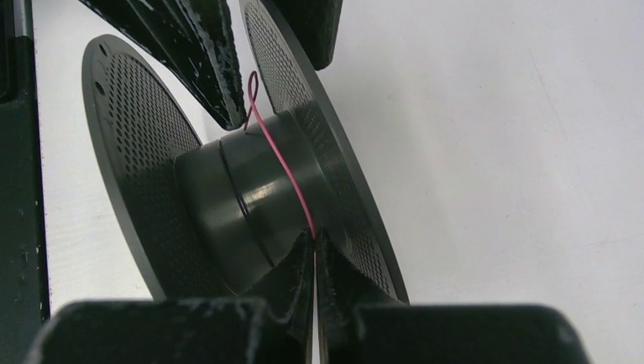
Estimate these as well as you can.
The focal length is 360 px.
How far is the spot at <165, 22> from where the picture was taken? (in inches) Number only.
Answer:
3.8
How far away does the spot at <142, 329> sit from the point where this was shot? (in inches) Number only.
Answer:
1.2
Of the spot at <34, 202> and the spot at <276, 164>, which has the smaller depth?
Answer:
spot at <276, 164>
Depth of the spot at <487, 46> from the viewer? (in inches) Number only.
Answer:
13.1
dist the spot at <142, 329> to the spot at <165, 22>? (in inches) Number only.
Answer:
3.6
